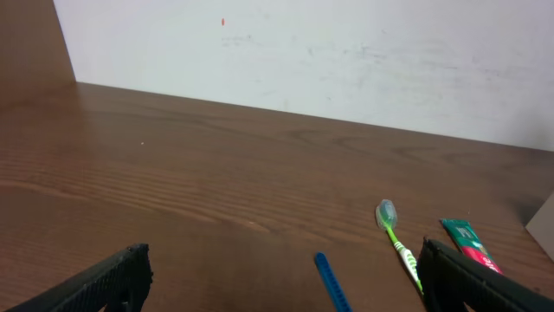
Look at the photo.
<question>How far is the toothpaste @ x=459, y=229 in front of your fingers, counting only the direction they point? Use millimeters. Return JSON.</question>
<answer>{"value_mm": 201}</answer>
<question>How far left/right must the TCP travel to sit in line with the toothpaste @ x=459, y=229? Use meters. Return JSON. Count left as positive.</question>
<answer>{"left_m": -0.224}</answer>
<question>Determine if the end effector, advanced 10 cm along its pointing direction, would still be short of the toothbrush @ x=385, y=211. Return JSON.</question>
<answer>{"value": true}</answer>
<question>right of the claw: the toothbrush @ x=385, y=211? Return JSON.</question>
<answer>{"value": true}</answer>
